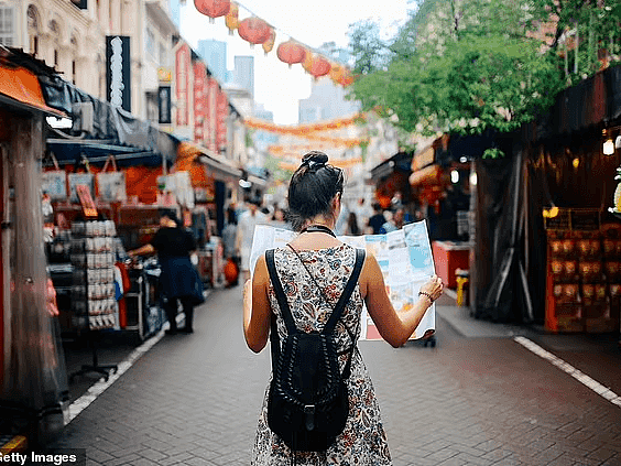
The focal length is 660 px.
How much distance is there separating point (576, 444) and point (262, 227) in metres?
3.88

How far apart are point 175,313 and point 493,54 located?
6.24 metres

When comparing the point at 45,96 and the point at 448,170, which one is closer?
the point at 45,96

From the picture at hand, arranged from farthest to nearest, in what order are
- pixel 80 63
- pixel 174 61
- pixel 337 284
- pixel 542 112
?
1. pixel 174 61
2. pixel 80 63
3. pixel 542 112
4. pixel 337 284

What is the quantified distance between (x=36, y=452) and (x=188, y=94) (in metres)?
18.5

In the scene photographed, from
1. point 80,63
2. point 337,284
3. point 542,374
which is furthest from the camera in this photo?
point 80,63

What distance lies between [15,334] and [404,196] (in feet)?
57.8

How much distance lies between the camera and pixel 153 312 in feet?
34.5

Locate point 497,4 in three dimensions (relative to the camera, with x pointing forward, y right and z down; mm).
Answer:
(10132, 2866, -3500)

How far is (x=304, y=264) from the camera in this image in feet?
8.58

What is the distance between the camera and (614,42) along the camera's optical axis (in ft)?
32.0

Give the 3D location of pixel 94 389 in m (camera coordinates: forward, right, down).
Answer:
(7.42, -2.40, 1.74)

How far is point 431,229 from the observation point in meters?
17.5

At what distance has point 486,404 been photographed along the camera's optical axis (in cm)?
667

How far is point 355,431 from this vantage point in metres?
2.70

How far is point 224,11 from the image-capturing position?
10960 mm

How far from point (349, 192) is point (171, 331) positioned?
35.4 m

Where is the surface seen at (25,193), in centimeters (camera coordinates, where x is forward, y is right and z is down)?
(559, -238, -33)

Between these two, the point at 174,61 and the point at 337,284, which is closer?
the point at 337,284

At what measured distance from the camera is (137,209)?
12.9 m

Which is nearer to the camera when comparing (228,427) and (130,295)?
(228,427)

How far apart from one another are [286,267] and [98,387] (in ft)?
18.5

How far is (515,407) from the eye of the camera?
6581 millimetres
